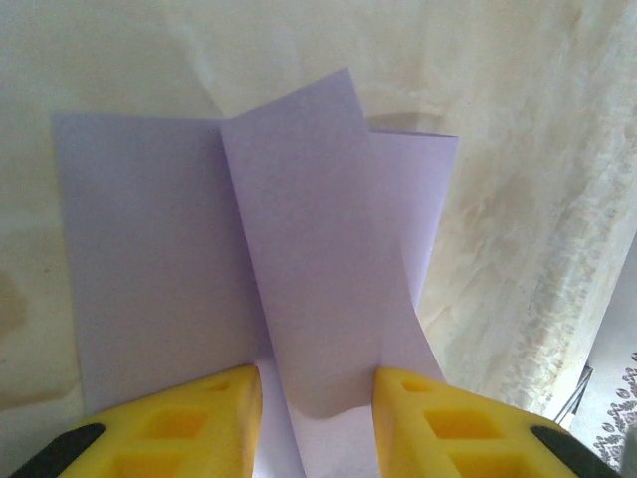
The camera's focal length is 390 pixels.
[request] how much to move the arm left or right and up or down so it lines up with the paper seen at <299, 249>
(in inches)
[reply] Go 0.1 in to the left and 1.5 in up.
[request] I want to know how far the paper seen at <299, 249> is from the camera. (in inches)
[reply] The depth is 3.0 in.
